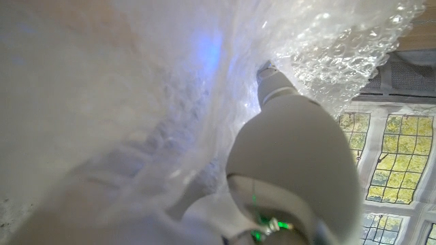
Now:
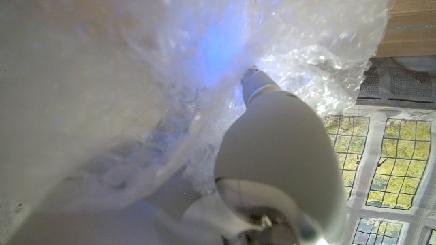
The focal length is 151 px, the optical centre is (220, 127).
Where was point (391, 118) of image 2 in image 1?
[392, 114]
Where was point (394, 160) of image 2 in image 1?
[395, 155]
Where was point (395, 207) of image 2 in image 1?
[395, 201]
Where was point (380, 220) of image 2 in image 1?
[380, 215]
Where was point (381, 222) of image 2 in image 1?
[381, 216]
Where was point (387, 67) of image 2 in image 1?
[389, 61]
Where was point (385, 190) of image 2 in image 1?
[385, 186]
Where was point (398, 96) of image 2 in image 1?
[400, 91]
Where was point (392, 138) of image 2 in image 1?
[393, 134]
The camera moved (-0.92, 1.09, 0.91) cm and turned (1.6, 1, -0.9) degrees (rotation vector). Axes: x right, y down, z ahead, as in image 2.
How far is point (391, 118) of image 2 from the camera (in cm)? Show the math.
Match in image 1: (392, 114)
Lens distortion: small
Without the rotation = (392, 114) rotated by (-1.6, -1, 0.9) degrees = (386, 121)
Shift in x = 386 - 391 = -5 px, too small to triangulate
Estimated depth ≈ 57.2 cm
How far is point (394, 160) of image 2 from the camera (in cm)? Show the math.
Match in image 1: (395, 155)
Lens distortion: small
Without the rotation = (395, 155) rotated by (-1.6, -1, 0.9) degrees = (389, 161)
Shift in x = 389 - 394 = -5 px, too small to triangulate
Estimated depth ≈ 58.6 cm
